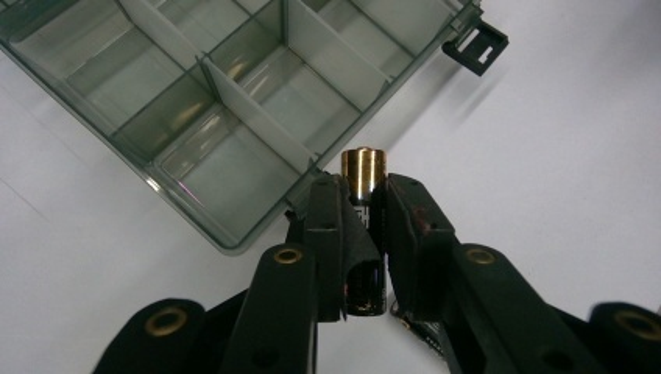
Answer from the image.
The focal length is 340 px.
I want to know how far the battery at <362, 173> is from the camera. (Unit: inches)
3.5
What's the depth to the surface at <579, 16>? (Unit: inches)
8.7
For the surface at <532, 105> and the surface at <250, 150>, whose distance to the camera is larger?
surface at <532, 105>
